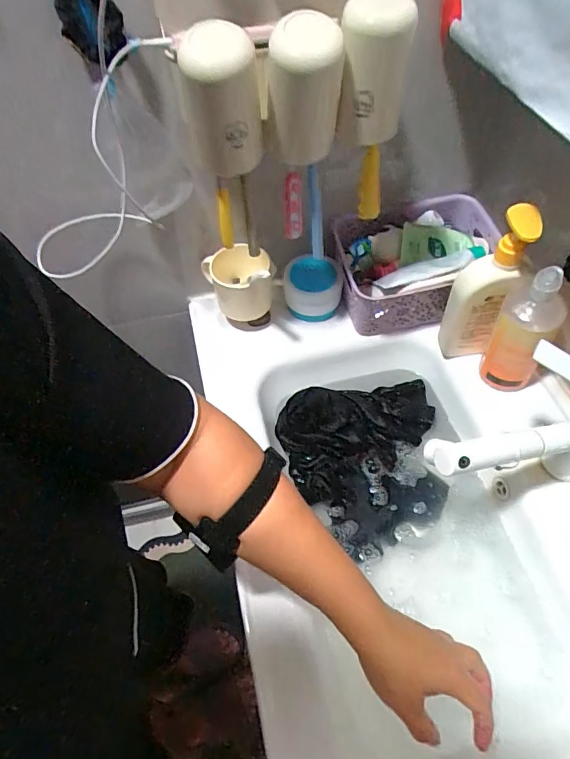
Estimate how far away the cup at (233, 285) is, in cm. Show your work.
Edges: (239, 243), (239, 327)
Actual span ~ 12.8 cm
Span in pixels = 327 - 243 = 84 px
Focal length ~ 450 px
Distance from the camera = focal length * actual span / span in pixels = 450 * 12.8 / 84 = 68.6 cm
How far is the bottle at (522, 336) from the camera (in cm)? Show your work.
Edges: (559, 267), (490, 387)
Actual span ~ 17.2 cm
Span in pixels = sqrt((559 - 490)**2 + (387 - 267)**2) = 138 px
Distance from the camera = focal length * actual span / span in pixels = 450 * 17.2 / 138 = 56.1 cm
